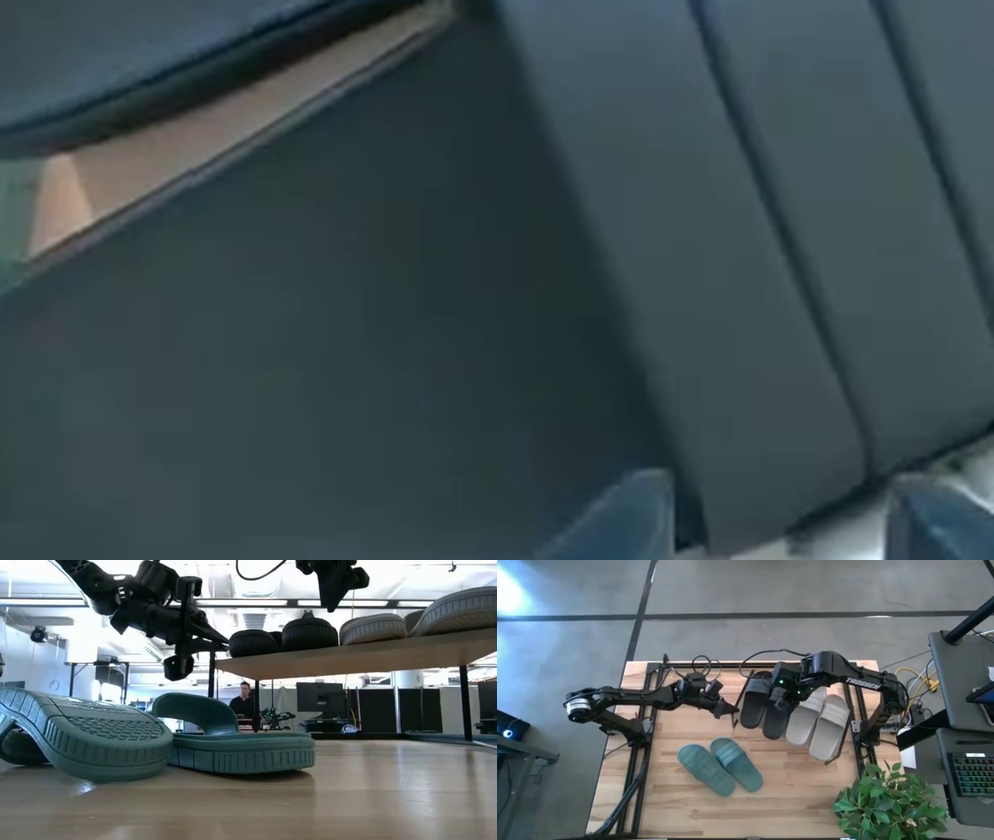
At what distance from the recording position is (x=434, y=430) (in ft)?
0.650

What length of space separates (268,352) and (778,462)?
0.089 m

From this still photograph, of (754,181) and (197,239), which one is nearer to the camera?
(754,181)

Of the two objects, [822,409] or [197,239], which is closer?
[822,409]

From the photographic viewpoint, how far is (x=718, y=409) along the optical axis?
6.62 inches

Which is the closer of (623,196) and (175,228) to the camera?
(623,196)

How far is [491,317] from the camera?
0.623ft

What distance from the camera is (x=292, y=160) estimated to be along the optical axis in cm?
19.5

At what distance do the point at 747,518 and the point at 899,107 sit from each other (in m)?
0.066

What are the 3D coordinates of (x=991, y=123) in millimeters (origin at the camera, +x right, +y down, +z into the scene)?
(73, -24, 163)

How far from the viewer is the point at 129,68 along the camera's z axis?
0.197 m

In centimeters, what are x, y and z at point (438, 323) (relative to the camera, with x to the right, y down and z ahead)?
(-0.9, 0.7, 19.3)

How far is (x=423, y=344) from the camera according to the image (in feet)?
0.641

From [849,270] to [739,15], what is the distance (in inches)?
1.58

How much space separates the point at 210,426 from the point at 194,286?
2.5cm

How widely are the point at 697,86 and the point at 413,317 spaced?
62mm

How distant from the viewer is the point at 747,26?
16.4 centimetres

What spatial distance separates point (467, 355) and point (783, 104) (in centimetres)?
6.6

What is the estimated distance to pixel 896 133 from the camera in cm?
16.3

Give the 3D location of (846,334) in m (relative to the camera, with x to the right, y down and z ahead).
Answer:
(0.052, 0.008, 0.165)

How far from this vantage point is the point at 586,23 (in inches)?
6.51
